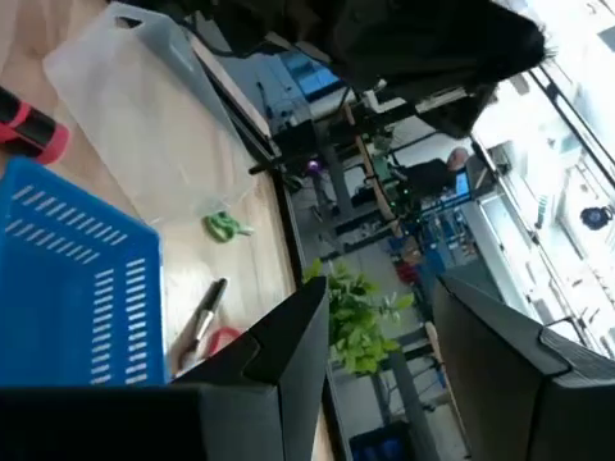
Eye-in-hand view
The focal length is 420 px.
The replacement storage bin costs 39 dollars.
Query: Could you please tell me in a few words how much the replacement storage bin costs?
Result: 39 dollars
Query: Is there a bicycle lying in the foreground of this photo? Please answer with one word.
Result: No
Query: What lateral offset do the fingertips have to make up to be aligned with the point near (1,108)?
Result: Left 0.230 meters
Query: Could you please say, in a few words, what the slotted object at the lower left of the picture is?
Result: A blue plastic basket
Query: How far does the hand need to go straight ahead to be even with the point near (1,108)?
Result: 0.171 meters
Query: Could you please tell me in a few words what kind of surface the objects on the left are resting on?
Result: A light wooden tabletop
